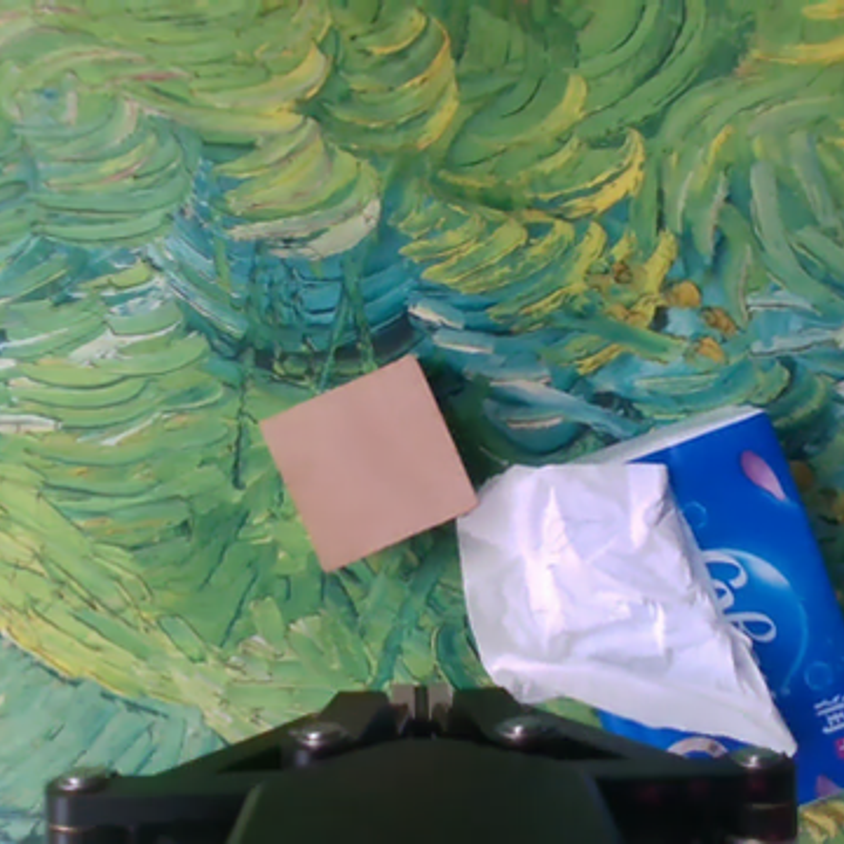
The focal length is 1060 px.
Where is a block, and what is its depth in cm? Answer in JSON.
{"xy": [364, 446], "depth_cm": 36.9}
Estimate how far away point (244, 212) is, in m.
0.421
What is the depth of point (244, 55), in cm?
41.7
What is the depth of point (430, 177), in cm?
41.9
